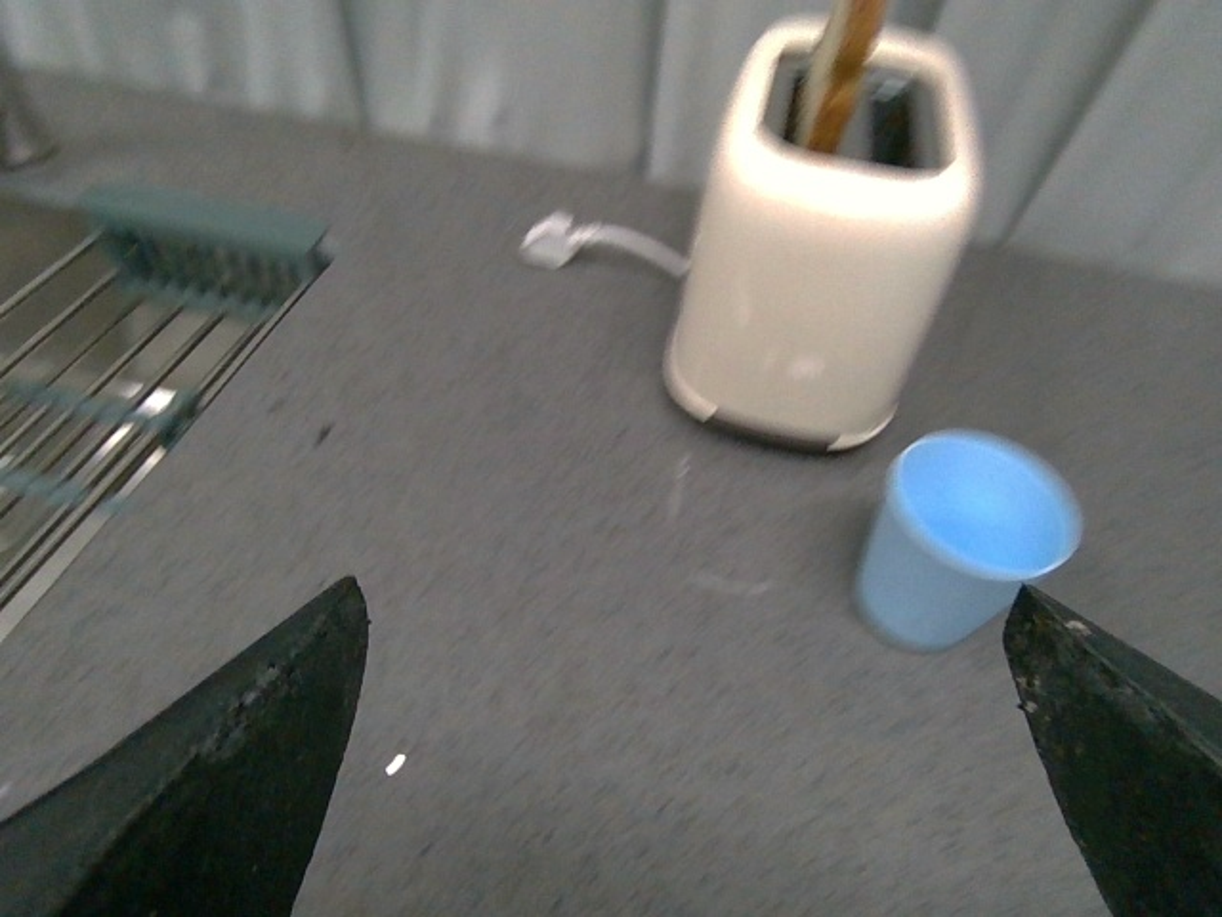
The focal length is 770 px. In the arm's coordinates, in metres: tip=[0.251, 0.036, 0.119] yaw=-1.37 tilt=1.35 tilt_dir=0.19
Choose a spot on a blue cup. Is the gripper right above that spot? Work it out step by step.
Blue cup: at (978, 516)
Where the gripper would land: below the image
Error right in the image ≈ 0.177 m
Error up in the image ≈ 0.194 m
Image right, in the arm's axes = (cos(yaw), sin(yaw)) = (cos(-1.37), sin(-1.37)) = (0.199, -0.980)
Image up, in the arm's axes = (-sin(yaw), cos(yaw)) = (0.980, 0.199)
Move = error right · image right + error up · image up = 0.177 · (0.199, -0.980) + 0.194 · (0.980, 0.199) = (0.225, -0.135) m
Goal = tip + move = (0.251, 0.036) + (0.225, -0.135) = (0.476, -0.099) m
Length of the move = √(0.225² + (-0.135)²) = 0.262 m
Lined up (within 0.02 m)? 0.262 ≥ 0.02, so no
